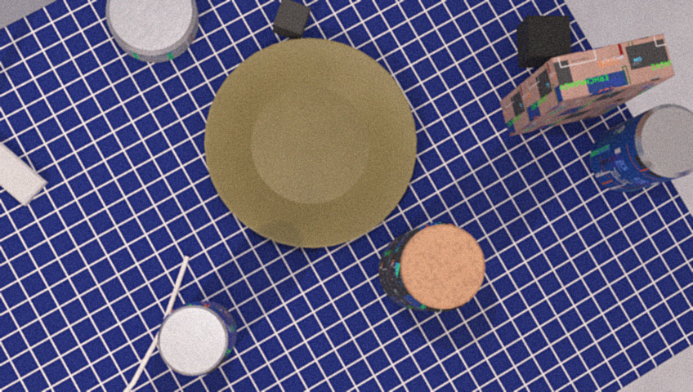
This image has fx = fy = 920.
Who's closer to the camera, the block seen at (x=542, y=39) or the jar seen at (x=432, y=268)?
The jar
I want to know how far the block seen at (x=542, y=39) is from the box seen at (x=587, y=84). In inches, please. A rough figure will do.
Approximately 6 in
i need the depth for point (x=205, y=358)
In inches, please. A rough figure will do.
Approximately 29 in
